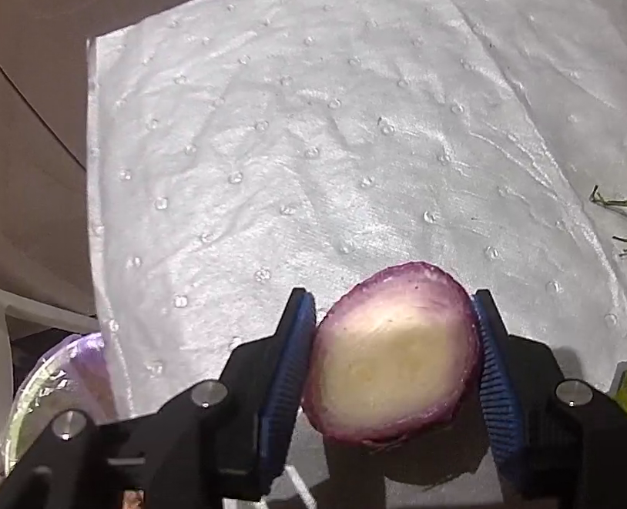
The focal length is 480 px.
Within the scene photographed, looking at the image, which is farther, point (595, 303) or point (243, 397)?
point (595, 303)

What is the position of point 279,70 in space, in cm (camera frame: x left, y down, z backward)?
(1.8, -8.7, -21.5)

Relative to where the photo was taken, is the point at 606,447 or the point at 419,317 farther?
the point at 419,317

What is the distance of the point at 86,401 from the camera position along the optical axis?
14.20 inches

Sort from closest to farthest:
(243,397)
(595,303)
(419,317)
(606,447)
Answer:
(606,447) < (243,397) < (419,317) < (595,303)

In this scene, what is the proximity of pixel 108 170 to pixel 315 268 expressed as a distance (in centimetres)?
11.1

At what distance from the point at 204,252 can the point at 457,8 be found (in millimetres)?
178

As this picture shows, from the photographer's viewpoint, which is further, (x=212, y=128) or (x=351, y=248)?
(x=212, y=128)

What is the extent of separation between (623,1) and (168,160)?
0.275 m

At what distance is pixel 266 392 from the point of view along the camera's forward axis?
0.088m

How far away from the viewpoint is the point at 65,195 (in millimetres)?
504

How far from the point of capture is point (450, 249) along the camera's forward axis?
17.4 centimetres

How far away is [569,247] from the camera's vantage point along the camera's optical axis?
0.551 ft

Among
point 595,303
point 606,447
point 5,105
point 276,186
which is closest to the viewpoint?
point 606,447

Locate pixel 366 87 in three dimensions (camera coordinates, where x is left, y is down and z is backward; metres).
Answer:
(-0.023, -0.076, -0.206)

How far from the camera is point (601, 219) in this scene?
0.170 m

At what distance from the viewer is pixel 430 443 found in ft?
0.497

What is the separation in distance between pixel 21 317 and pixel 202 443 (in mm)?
716

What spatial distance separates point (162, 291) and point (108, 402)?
25.3cm

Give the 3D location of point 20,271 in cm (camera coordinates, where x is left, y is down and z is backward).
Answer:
(44.7, 4.0, -62.2)

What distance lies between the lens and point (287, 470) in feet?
0.508

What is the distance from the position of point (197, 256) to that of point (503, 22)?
190 millimetres

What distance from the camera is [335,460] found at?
154 millimetres
